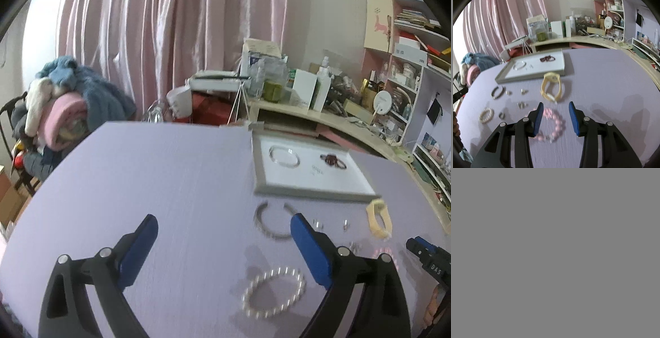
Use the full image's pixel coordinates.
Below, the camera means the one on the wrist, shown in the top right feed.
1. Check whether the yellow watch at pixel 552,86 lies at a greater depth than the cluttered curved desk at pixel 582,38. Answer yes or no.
no
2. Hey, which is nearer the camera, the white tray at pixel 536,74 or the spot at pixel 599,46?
the white tray at pixel 536,74
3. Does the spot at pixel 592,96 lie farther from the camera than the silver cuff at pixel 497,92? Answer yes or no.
no
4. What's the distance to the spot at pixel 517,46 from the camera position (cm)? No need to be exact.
approx. 85 cm
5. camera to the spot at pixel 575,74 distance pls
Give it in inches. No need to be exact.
approx. 10 in
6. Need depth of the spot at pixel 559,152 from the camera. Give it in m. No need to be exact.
approx. 0.11 m
